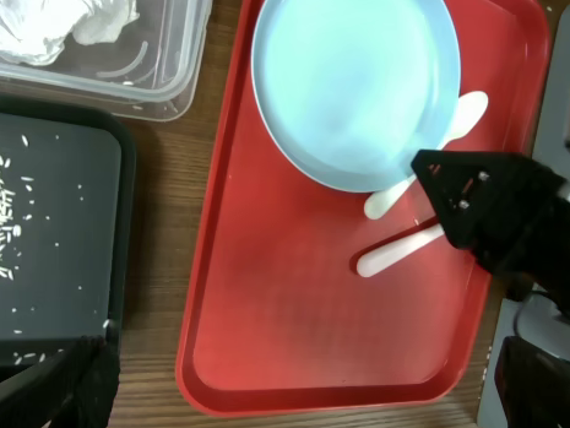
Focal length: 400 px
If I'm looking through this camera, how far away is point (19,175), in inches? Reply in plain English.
10.1 in or so.
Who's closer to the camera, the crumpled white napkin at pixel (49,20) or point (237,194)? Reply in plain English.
The crumpled white napkin at pixel (49,20), it seems.
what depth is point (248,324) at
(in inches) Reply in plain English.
Its depth is about 12.9 in.
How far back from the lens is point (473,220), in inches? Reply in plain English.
Its depth is about 9.1 in.
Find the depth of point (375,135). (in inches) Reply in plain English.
Around 13.1 in.
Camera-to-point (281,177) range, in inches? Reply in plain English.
Looks like 12.4 in.
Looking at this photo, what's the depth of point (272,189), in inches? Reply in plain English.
12.4 in from the camera.
